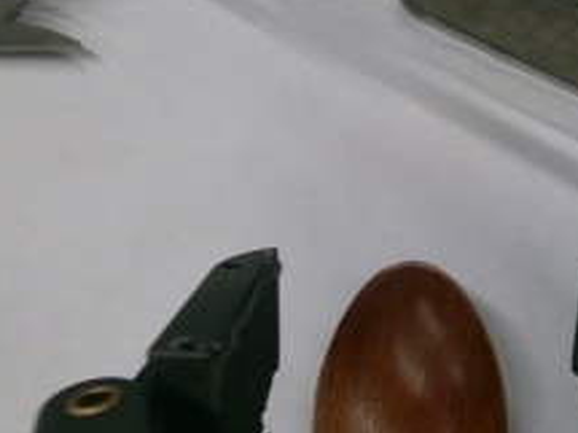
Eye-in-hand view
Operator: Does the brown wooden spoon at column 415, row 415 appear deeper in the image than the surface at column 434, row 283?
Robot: No.
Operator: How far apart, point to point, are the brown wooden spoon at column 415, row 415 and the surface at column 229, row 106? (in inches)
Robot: Just about 5.3 in.
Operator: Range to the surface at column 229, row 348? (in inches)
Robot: Somewhere near 2.8 in.
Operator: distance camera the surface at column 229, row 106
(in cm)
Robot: Roughly 20.4 cm from the viewpoint.
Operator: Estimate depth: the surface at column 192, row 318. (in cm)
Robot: 7.8 cm from the camera.
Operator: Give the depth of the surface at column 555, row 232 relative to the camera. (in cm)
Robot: 14.8 cm from the camera.
